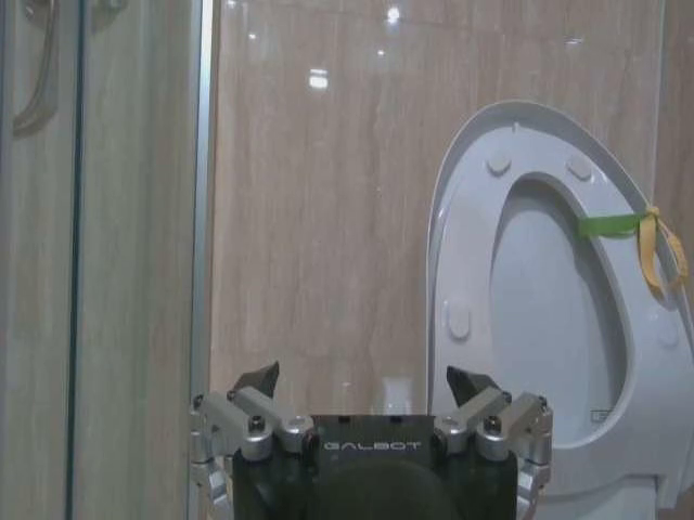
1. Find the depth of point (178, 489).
773mm.
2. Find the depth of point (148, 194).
714mm.
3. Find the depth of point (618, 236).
527mm.
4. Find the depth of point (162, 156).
723mm.
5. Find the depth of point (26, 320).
781mm.
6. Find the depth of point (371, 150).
827mm.
